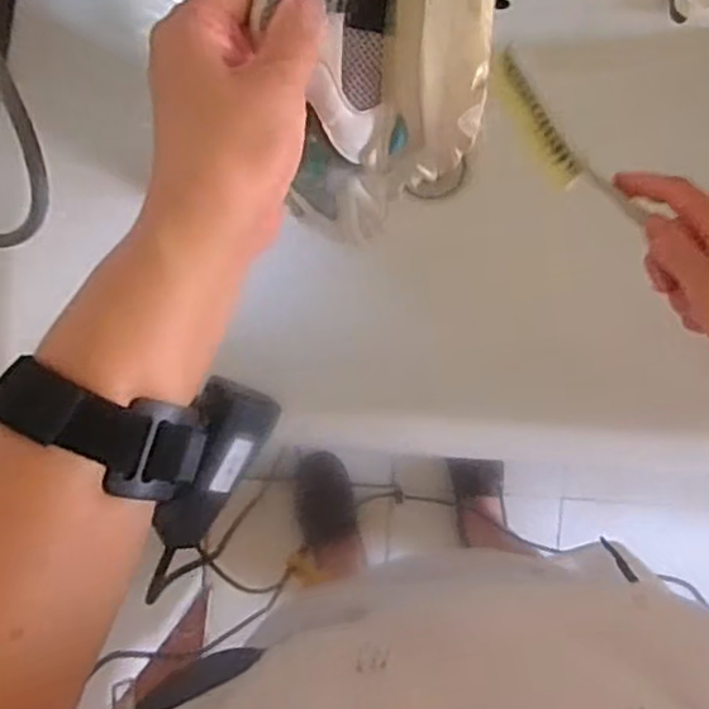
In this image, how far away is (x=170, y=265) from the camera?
29.6 centimetres

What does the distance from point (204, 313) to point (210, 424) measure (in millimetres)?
55

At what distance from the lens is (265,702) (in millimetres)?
342

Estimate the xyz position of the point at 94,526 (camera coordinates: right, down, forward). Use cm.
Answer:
(-8.7, 5.8, 28.9)

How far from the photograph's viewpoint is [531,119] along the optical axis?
0.46 meters

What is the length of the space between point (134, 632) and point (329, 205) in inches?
33.89

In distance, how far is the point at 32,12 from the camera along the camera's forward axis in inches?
21.75

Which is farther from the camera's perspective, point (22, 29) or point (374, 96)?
point (22, 29)

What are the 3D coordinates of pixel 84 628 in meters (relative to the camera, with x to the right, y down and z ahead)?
(-0.089, 0.091, 0.287)

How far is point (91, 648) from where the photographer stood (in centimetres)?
29.1

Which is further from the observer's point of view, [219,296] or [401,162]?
[401,162]

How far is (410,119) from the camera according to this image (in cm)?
35.4

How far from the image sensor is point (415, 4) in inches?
13.21

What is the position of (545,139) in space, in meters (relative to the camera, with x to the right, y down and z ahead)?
(0.119, -0.134, 0.461)

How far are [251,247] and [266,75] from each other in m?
0.07

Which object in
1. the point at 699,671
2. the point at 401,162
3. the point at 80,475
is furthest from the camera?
the point at 401,162

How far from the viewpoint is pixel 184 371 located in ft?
1.03

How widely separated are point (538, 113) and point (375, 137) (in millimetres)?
142

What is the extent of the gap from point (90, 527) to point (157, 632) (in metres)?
0.94

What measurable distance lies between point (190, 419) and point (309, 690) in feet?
0.41

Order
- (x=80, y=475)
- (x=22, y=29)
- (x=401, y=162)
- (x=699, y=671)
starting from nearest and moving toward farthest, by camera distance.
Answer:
(x=80, y=475) < (x=699, y=671) < (x=401, y=162) < (x=22, y=29)

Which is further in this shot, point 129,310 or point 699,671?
point 699,671

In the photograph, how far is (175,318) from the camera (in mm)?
302
